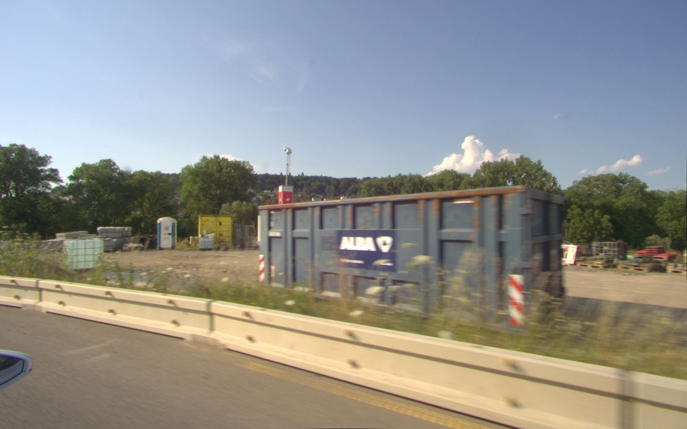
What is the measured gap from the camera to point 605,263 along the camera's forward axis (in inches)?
649

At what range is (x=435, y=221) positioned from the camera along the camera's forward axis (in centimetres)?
594

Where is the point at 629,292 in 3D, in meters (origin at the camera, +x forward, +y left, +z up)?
(9.95, -8.08, -1.94)

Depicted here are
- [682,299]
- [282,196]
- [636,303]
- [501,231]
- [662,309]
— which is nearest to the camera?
[501,231]

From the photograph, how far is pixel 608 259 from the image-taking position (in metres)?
16.6

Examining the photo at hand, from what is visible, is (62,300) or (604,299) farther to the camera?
(604,299)

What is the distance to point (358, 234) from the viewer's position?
23.1 ft

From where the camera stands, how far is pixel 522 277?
16.4 ft

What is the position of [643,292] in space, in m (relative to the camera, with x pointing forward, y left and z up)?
(9.99, -8.52, -1.95)

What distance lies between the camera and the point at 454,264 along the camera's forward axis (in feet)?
18.9

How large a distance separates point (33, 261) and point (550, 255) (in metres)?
10.1

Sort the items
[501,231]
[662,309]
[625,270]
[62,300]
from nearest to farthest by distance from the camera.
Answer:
[501,231] < [62,300] < [662,309] < [625,270]

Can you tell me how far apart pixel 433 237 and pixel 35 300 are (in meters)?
6.95

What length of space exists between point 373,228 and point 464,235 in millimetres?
1832

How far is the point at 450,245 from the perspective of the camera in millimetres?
5833

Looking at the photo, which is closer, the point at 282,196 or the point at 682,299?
the point at 682,299

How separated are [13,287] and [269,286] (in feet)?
16.0

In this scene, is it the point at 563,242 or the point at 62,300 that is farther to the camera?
the point at 563,242

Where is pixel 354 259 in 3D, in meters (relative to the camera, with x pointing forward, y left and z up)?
(7.13, -0.22, -0.76)

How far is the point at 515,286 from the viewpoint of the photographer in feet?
16.6

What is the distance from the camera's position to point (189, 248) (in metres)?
27.1

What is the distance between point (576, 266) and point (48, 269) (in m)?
21.1

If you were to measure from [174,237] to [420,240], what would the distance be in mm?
24293
